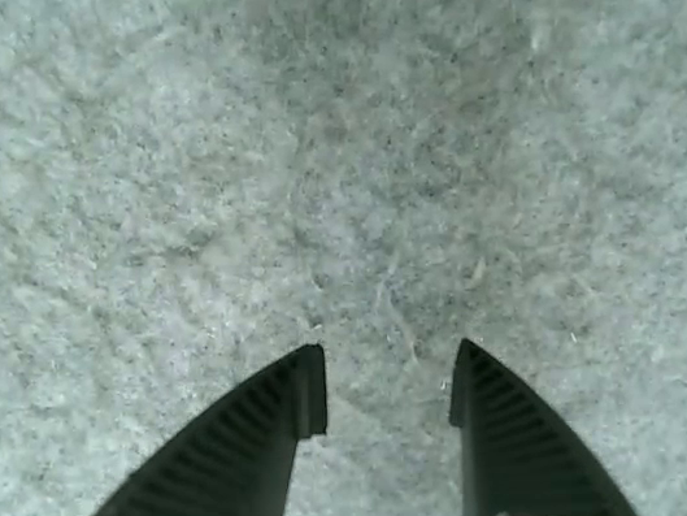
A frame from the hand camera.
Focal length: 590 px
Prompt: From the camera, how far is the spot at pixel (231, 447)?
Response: about 10 cm

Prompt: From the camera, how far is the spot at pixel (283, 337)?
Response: about 19 cm

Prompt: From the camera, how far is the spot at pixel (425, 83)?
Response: about 15 cm

